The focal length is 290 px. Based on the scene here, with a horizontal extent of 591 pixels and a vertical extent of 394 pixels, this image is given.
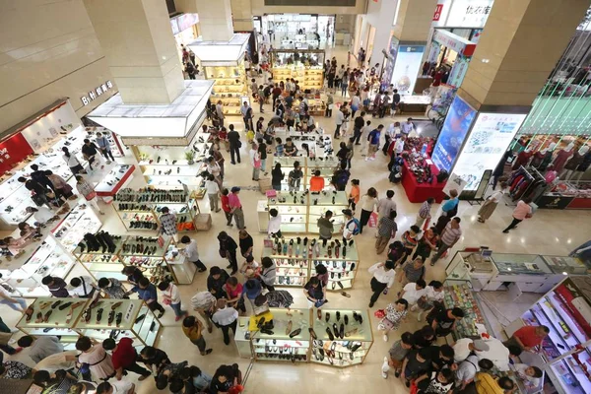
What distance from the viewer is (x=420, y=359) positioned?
4621mm

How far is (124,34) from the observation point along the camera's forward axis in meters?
6.87

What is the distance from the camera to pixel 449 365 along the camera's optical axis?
16.0ft

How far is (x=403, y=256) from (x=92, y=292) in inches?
291

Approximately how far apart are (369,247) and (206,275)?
4568 mm

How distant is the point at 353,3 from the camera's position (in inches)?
787

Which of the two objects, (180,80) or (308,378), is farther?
(180,80)

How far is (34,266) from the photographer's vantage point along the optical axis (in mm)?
7070

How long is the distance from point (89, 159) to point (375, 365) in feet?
37.2

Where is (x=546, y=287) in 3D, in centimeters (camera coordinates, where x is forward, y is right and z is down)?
(705, 606, 218)

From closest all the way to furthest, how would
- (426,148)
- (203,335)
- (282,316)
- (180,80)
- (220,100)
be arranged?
(282,316), (203,335), (180,80), (426,148), (220,100)

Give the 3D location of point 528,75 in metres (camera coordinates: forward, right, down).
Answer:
(7.64, 6.10, -3.19)

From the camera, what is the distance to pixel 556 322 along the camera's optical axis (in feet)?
18.6

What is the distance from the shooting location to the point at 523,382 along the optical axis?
17.5 feet

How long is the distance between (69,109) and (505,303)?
1387 cm

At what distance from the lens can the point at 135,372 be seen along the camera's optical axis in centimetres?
558

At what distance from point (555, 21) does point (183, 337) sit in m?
11.2

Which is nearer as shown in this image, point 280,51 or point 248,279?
point 248,279

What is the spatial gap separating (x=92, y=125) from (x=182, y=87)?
539cm

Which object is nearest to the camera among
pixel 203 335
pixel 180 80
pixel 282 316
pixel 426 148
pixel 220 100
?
pixel 282 316

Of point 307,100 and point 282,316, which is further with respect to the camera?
point 307,100

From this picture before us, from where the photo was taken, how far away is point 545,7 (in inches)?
264

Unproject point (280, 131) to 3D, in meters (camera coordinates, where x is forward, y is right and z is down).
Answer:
(12.12, -0.63, -2.72)
